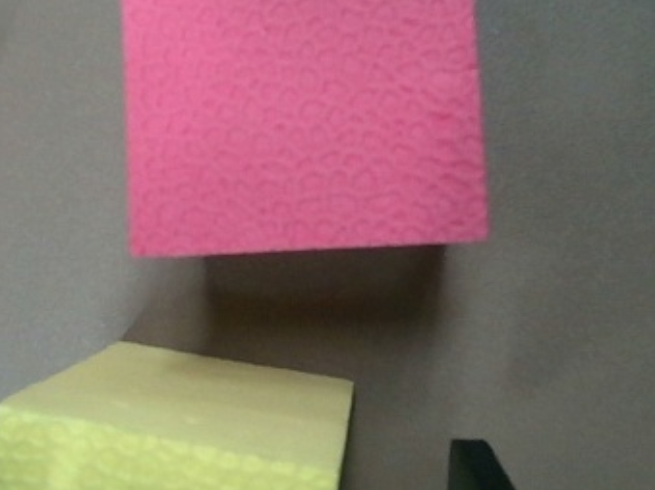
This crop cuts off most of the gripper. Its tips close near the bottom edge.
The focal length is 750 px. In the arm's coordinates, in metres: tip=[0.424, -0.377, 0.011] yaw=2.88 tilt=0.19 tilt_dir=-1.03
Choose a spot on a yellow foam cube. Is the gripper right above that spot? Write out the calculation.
Yellow foam cube: pixel (161, 483)
Spot straight below the gripper: (229, 476)
Offset right in the image ~ -0.002 m
Offset up in the image ~ 0.013 m
Image right, in the arm's axes = (cos(yaw), sin(yaw)) = (cos(2.88), sin(2.88)) = (-0.966, 0.259)
Image up, in the arm's axes = (-sin(yaw), cos(yaw)) = (-0.259, -0.966)
Move = offset right * image right + offset up * image up = -0.002 * (-0.966, 0.259) + 0.013 * (-0.259, -0.966) = (-0.001, -0.013) m
Target = tip + move = (0.424, -0.377) + (-0.001, -0.013) = (0.423, -0.390) m
Length of the move = sqrt((-0.001)**2 + (-0.013)**2) = 0.013 m
Lined up (within 0.02 m)? 0.013 < 0.02, so yes
